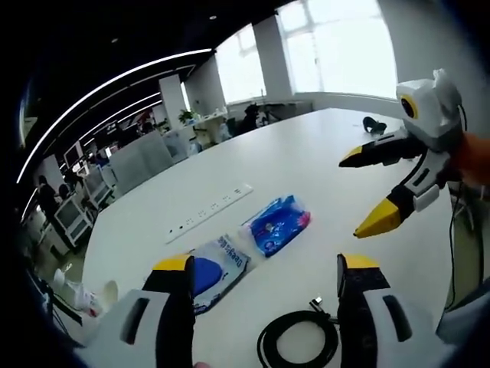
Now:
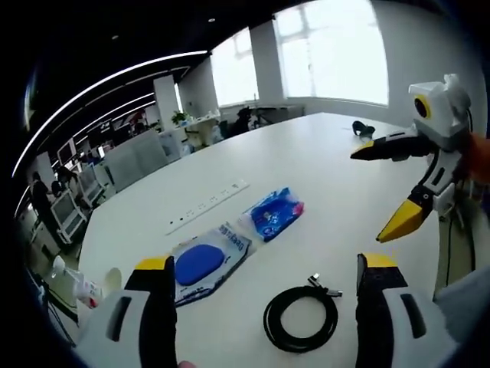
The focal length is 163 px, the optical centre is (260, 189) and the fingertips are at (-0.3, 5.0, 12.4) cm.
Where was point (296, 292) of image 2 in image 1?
[295, 316]
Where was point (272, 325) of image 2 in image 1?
[266, 350]
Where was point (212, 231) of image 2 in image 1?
[211, 243]
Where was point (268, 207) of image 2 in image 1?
[270, 218]
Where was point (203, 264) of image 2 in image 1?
[199, 280]
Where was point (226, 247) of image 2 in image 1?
[224, 262]
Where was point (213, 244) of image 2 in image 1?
[210, 258]
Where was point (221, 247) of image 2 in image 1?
[219, 262]
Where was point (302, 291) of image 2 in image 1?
[301, 315]
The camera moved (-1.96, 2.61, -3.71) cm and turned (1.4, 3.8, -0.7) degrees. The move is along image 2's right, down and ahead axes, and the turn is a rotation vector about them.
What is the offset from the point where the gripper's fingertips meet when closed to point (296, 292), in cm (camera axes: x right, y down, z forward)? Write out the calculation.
Match in image 1: (295, 316)
Lens distortion: too large to triangulate
Depth: about 20.9 cm
Right of the camera: about 5.5 cm
Down from the camera: about 15.8 cm
Offset = (right, down, depth) - fingertips = (5.5, 15.8, 20.9) - (-0.3, 5.0, 12.4) = (5.8, 10.8, 8.5) cm
Between the fingers? no
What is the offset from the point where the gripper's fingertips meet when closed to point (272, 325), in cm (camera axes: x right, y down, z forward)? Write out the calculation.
Match in image 1: (266, 350)
Lens distortion: too large to triangulate
Depth: about 17.0 cm
Right of the camera: about 1.7 cm
Down from the camera: about 19.3 cm
Offset = (right, down, depth) - fingertips = (1.7, 19.3, 17.0) - (-0.3, 5.0, 12.4) = (2.0, 14.3, 4.6) cm
Between the fingers? no
